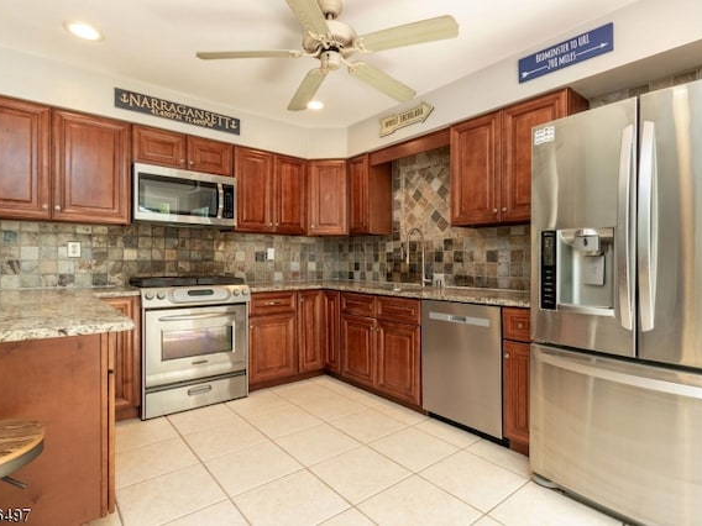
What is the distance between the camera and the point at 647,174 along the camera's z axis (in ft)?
5.04

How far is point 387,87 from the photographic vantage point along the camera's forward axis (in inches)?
92.7

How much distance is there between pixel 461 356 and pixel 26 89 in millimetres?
3436

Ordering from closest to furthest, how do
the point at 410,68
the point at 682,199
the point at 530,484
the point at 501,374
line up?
1. the point at 682,199
2. the point at 530,484
3. the point at 501,374
4. the point at 410,68

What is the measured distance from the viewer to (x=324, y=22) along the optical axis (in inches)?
69.0

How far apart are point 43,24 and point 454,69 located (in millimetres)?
2596

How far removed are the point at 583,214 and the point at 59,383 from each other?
228 cm

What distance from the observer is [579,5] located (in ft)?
6.64

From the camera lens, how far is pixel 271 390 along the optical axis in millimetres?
3423

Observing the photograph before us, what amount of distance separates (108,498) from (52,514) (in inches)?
6.8

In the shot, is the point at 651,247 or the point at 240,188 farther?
the point at 240,188

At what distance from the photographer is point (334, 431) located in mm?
2575

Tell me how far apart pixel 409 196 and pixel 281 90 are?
1531 mm

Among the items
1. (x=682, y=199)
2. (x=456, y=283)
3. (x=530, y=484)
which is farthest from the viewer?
(x=456, y=283)

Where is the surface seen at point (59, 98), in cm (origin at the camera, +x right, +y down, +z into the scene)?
(-206, -117, 276)

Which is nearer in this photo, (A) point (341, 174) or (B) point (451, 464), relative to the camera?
(B) point (451, 464)

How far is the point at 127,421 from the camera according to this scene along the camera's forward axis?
9.11 feet

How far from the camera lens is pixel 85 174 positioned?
288 centimetres

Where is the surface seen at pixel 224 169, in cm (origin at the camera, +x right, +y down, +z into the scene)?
(-114, -84, 348)

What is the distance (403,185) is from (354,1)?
6.65ft

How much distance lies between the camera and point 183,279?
3.03m

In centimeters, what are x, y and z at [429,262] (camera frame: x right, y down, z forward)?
(74, -1, 359)
